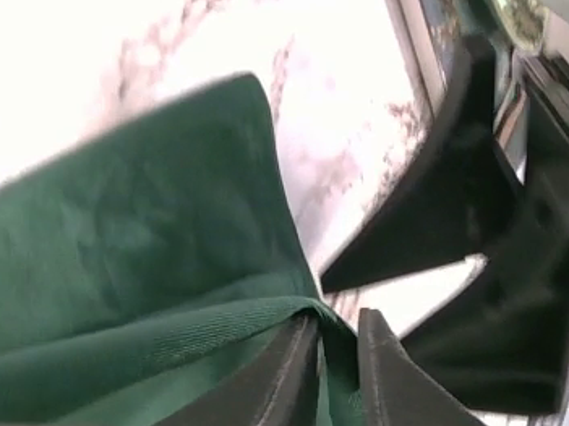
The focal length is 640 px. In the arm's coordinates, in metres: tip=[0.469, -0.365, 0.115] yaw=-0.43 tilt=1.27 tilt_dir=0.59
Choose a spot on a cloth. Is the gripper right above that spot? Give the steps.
Cloth: at (107, 285)
Spot straight below the gripper: (95, 313)
Offset right in the picture ≈ 0.004 m
Offset up in the picture ≈ 0.008 m
Picture right, in the arm's axes = (cos(yaw), sin(yaw)) = (cos(-0.43), sin(-0.43)) = (0.909, -0.417)
Picture up, in the arm's axes = (-sin(yaw), cos(yaw)) = (0.417, 0.909)
Move = offset right · picture right + offset up · picture up = 0.004 · (0.909, -0.417) + 0.008 · (0.417, 0.909) = (0.007, 0.006) m
Goal = tip + move = (0.469, -0.365) + (0.007, 0.006) = (0.476, -0.359) m
Length of the move = √(0.007² + 0.006²) = 0.009 m
Lined up (within 0.02 m)? 0.009 < 0.02, so yes
